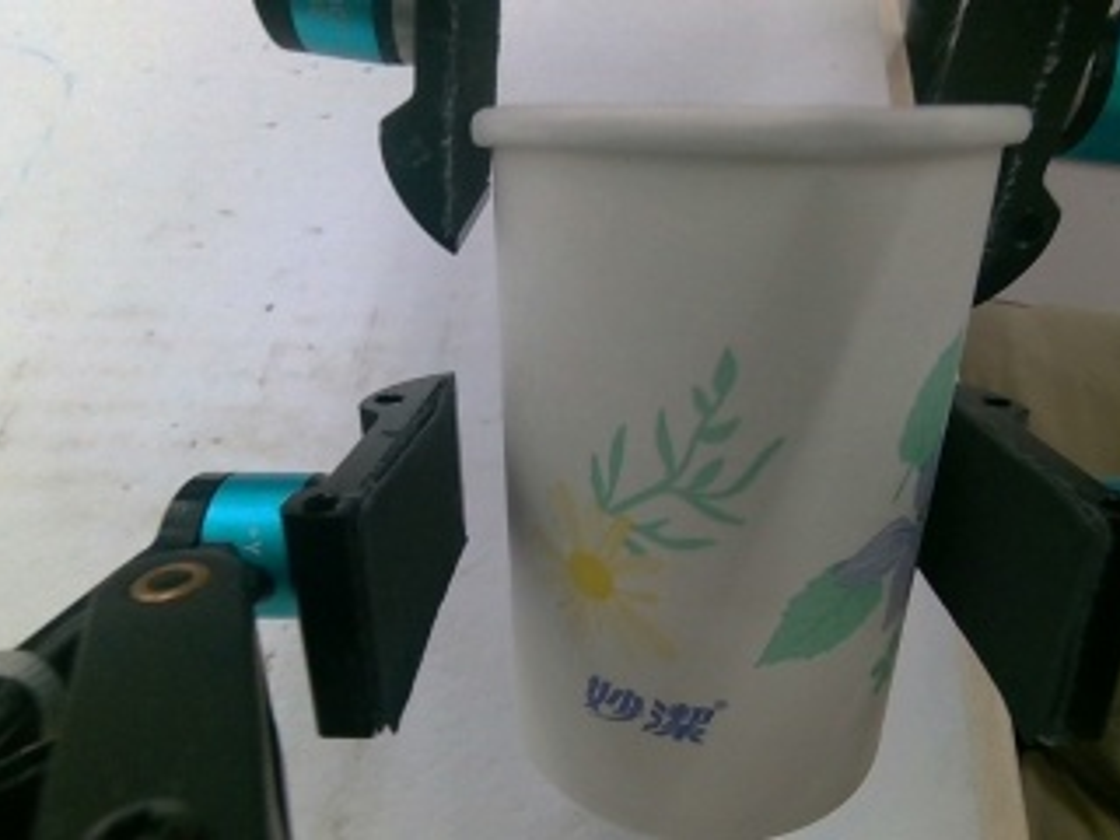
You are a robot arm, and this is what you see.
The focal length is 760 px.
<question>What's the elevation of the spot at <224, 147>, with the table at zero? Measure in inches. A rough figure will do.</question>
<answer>0 inches</answer>
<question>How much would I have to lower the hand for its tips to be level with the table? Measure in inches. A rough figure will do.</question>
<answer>3 inches</answer>
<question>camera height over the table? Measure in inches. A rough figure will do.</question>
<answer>8 inches</answer>
